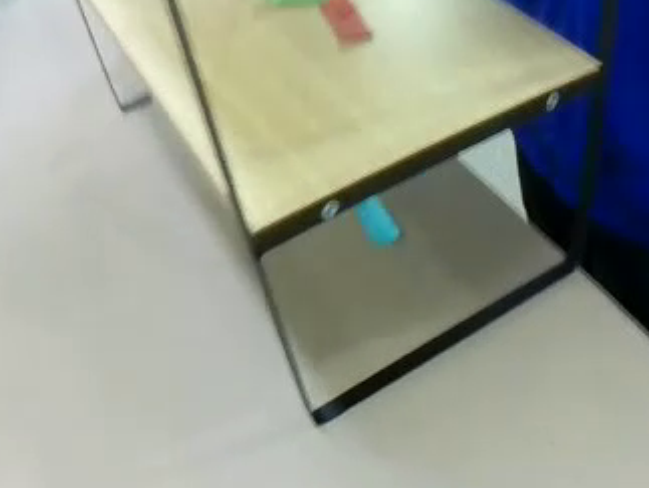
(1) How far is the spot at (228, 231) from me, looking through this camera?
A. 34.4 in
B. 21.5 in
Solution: B
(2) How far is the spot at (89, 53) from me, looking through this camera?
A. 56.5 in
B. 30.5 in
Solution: B
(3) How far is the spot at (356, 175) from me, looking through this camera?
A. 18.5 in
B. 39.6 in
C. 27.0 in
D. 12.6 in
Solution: D
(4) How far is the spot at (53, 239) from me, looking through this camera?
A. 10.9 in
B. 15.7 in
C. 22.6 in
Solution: C
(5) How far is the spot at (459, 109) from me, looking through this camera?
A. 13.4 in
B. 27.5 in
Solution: A
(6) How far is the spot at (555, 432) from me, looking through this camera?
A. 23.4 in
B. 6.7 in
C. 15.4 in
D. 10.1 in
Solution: C
